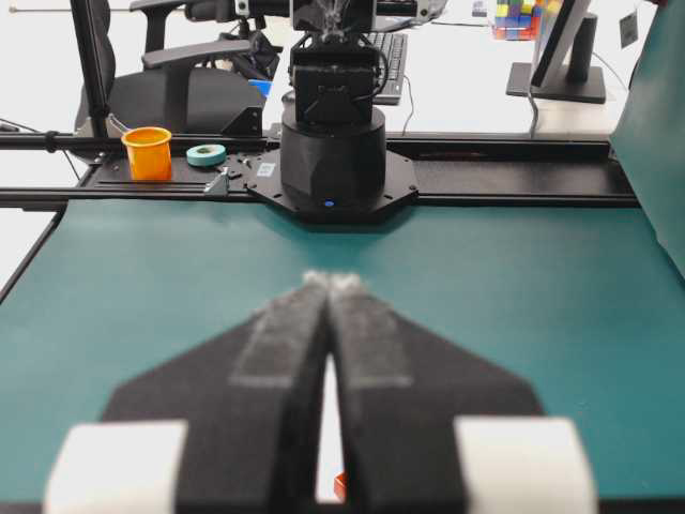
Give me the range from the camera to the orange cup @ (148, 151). 33.3 inches
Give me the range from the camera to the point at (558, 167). 37.0 inches
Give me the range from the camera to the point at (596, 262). 28.9 inches
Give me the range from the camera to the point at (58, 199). 32.3 inches
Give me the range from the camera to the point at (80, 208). 31.9 inches
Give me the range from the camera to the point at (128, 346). 23.3 inches
